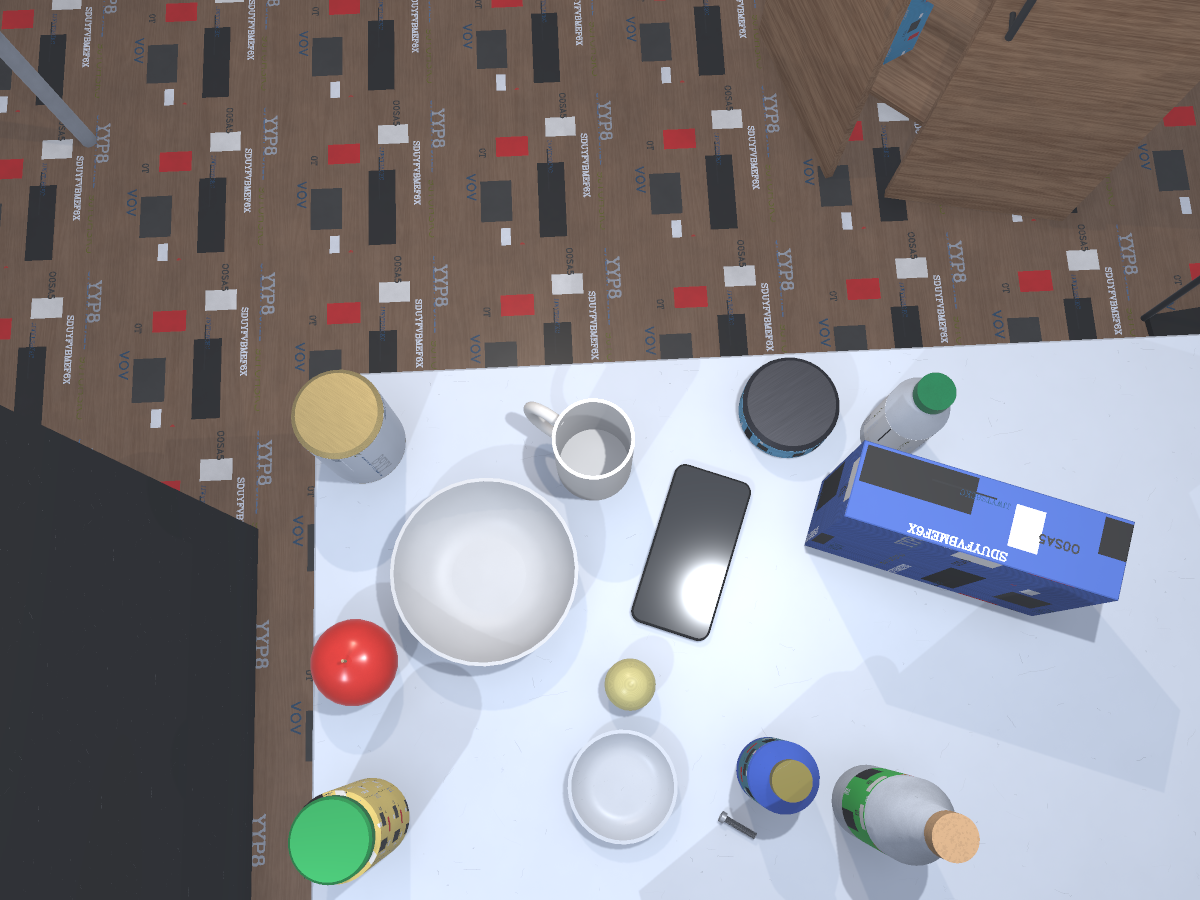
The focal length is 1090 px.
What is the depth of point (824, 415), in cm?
94.4
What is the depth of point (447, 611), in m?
0.935
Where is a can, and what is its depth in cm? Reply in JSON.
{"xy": [348, 426], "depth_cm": 86.5}
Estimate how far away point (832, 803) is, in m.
0.905
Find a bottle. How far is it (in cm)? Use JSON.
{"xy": [778, 775], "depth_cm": 80.1}
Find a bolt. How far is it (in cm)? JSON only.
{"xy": [736, 825], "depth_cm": 89.8}
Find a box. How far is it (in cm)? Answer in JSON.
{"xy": [969, 533], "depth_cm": 79.3}
